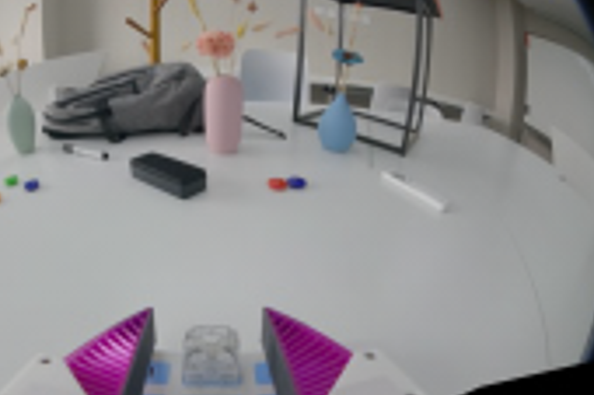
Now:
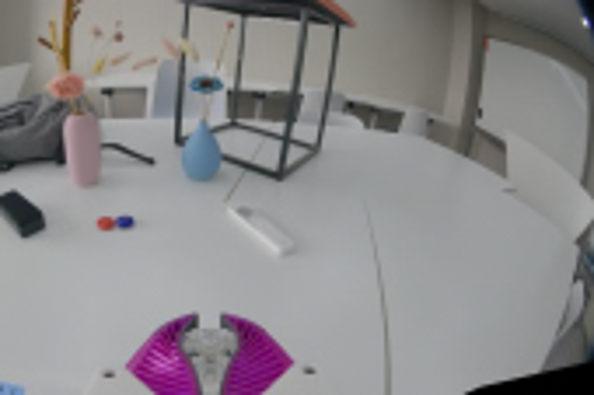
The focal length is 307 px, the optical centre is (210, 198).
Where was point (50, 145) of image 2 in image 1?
[174, 114]
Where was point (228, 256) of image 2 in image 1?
[405, 213]
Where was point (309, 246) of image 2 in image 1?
[456, 207]
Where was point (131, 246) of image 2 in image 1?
[312, 203]
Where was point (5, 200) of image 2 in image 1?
[147, 161]
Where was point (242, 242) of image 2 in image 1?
[408, 202]
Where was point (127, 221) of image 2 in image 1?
[298, 182]
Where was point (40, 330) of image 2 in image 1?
[262, 290]
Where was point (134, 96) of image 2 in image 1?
hidden
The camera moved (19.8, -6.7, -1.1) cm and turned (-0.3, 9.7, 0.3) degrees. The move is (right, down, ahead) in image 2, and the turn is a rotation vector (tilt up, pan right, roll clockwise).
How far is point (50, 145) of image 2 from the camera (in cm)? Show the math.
In image 1: (174, 114)
Lens distortion: too large to triangulate
Depth ≈ 71.0 cm
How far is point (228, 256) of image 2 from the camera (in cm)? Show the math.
In image 1: (405, 213)
Lens distortion: too large to triangulate
Depth ≈ 45.1 cm
